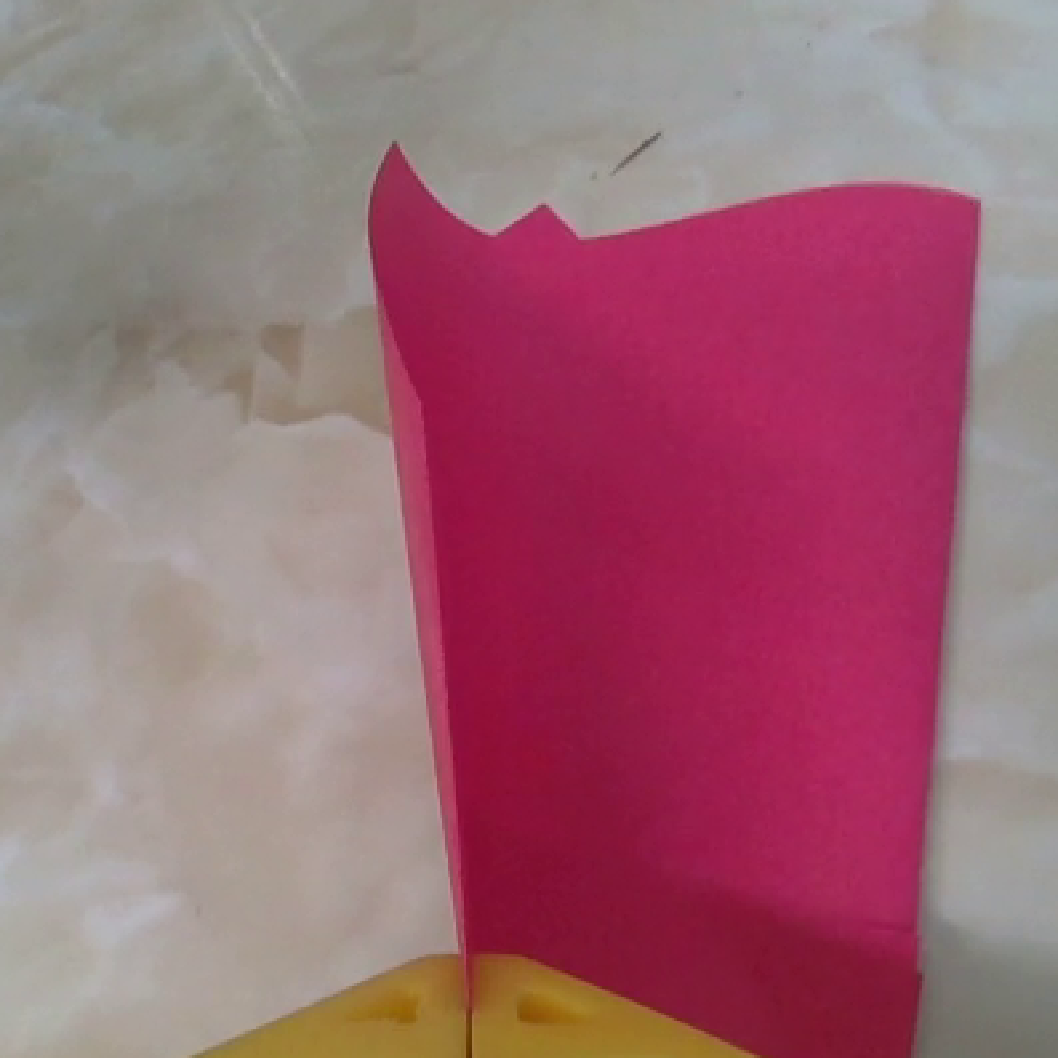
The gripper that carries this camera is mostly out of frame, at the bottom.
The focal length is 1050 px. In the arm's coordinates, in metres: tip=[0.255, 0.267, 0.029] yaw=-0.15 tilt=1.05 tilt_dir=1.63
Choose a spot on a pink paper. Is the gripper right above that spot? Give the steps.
Pink paper: pixel (678, 435)
Spot straight below the gripper: (543, 1048)
Error right in the picture ≈ 0.023 m
Error up in the picture ≈ 0.073 m
Picture right, in the arm's axes = (cos(yaw), sin(yaw)) = (cos(-0.15), sin(-0.15)) = (0.989, -0.149)
Picture up, in the arm's axes = (-sin(yaw), cos(yaw)) = (0.149, 0.989)
Move = error right × picture right + error up × picture up = 0.023 × (0.989, -0.149) + 0.073 × (0.149, 0.989) = (0.034, 0.069) m
New position = tip + move = (0.255, 0.267) + (0.034, 0.069) = (0.289, 0.336) m
Distance to move = √(0.034² + 0.069²) = 0.077 m
Lined up (within 0.02 m)? 0.077 ≥ 0.02, so no
